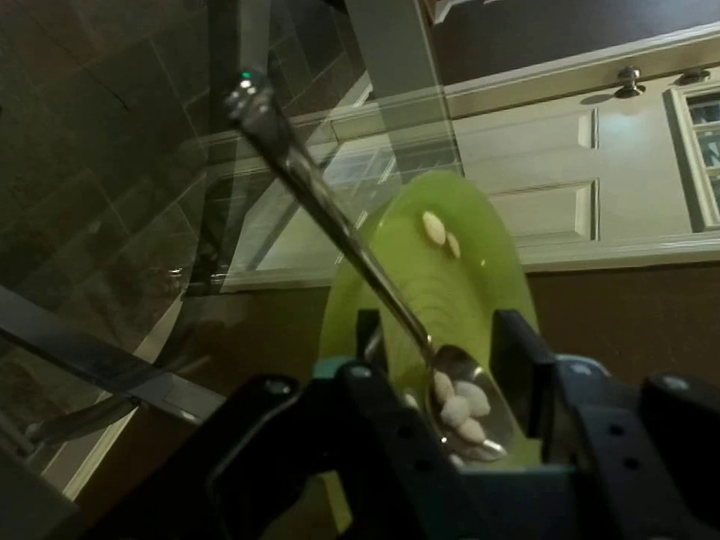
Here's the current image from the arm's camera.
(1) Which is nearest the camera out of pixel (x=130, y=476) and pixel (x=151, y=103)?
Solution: Pixel (x=130, y=476).
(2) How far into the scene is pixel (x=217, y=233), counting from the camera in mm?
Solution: Somewhere near 398 millimetres.
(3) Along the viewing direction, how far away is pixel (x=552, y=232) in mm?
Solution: Its depth is about 1034 millimetres.
